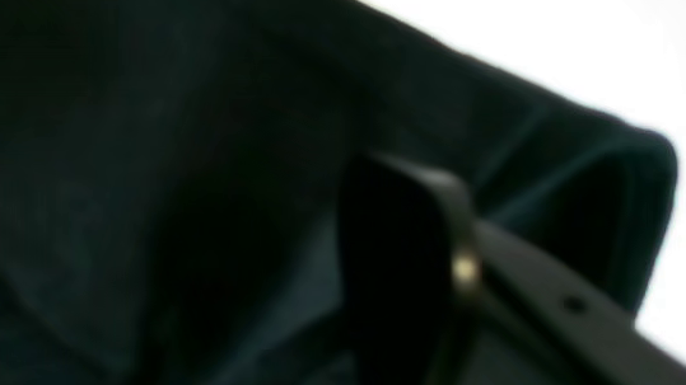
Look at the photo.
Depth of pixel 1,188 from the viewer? The camera is 0.131 meters from pixel 1,188.
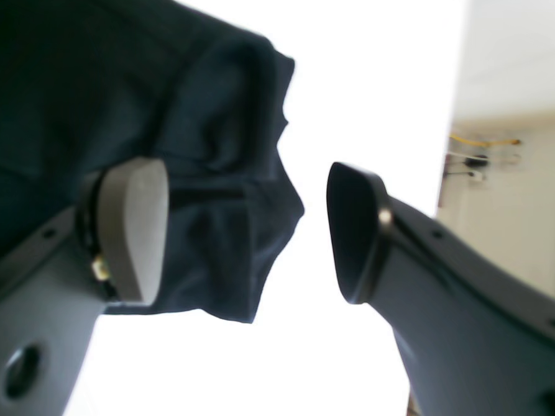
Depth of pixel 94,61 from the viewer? The camera is 0.135 meters from pixel 94,61.
